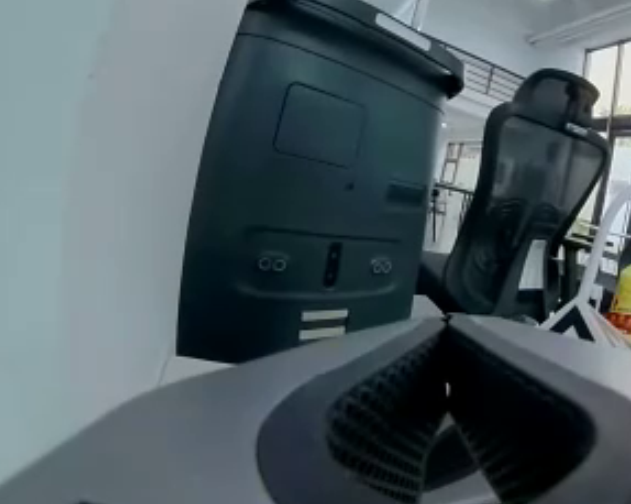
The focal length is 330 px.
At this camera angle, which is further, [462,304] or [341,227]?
[462,304]

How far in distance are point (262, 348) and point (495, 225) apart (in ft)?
2.228

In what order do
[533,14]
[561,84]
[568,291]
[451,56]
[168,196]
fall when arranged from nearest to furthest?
1. [168,196]
2. [451,56]
3. [561,84]
4. [568,291]
5. [533,14]

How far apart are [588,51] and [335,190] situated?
6987 mm

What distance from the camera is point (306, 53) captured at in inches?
20.27

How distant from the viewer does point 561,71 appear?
65.0 cm

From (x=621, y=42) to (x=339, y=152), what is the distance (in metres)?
6.622

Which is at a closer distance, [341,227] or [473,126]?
[341,227]

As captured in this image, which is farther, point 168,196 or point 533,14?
point 533,14

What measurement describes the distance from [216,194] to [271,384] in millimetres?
516

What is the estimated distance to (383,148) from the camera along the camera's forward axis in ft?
2.030

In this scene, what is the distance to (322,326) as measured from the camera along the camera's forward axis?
690 mm

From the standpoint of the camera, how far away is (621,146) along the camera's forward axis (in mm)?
3709

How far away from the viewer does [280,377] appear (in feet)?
0.295

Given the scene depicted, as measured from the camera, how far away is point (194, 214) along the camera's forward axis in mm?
575

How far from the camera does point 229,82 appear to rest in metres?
0.528

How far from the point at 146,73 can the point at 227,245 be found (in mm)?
422

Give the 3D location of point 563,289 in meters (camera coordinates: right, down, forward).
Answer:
(0.939, 0.201, 1.079)

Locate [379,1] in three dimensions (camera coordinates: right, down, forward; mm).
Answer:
(834, -4417, 4822)

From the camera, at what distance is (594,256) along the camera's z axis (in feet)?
1.028

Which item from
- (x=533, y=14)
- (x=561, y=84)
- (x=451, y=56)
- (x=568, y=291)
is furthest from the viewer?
(x=533, y=14)

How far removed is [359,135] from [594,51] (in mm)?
6808

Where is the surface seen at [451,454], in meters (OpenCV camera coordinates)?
(0.091, 0.161, 0.235)
